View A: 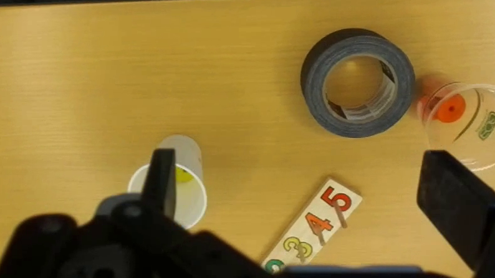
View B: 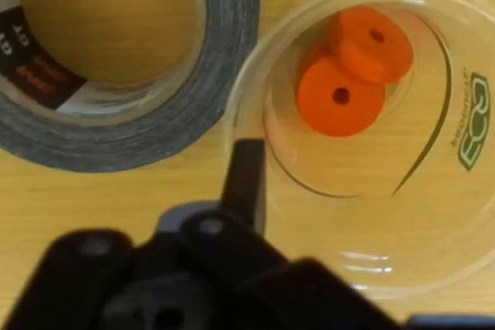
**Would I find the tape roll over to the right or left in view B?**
Left.

